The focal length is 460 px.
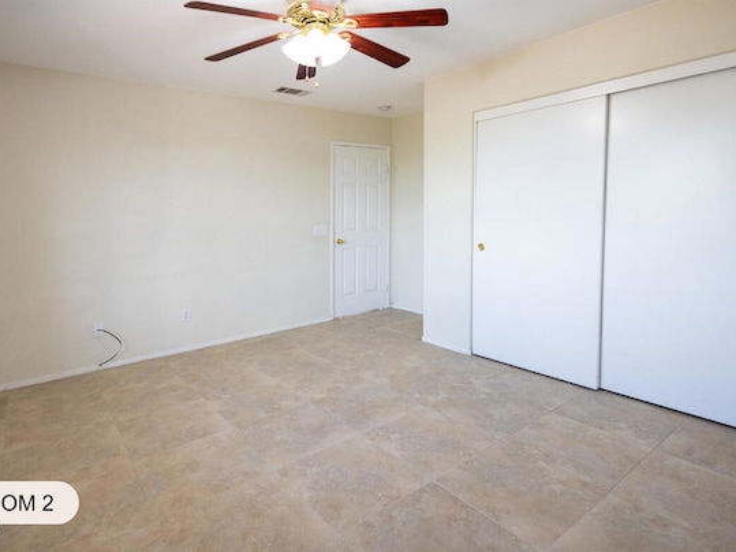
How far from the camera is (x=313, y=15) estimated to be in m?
2.31

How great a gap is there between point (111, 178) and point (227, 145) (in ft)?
3.72

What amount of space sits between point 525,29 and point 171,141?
3.02 metres

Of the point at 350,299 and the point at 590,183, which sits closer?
the point at 590,183

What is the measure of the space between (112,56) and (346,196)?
2.83m

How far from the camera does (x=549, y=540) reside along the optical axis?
6.15 feet

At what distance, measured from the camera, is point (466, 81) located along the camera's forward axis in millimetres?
3942

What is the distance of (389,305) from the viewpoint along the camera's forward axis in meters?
6.17

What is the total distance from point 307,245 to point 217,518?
354cm

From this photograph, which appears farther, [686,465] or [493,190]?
[493,190]

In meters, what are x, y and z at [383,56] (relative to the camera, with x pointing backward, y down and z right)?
(-2.62, -1.25, 0.08)

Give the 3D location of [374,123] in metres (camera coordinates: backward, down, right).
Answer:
(-5.73, -1.89, 0.08)

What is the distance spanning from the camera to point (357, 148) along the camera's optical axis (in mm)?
5563

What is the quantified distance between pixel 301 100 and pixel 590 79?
109 inches

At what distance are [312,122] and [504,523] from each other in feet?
14.2

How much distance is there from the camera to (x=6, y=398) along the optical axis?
3219 mm

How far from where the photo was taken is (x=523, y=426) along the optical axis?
2.84 m

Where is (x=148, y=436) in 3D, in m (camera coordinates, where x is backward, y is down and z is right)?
(-2.67, 0.95, -1.31)

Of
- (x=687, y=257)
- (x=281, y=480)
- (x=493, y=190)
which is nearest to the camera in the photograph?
(x=281, y=480)

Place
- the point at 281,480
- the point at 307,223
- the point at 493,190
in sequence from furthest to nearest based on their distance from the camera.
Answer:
the point at 307,223
the point at 493,190
the point at 281,480

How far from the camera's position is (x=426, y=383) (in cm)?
353

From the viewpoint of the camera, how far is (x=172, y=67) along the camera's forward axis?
356 cm
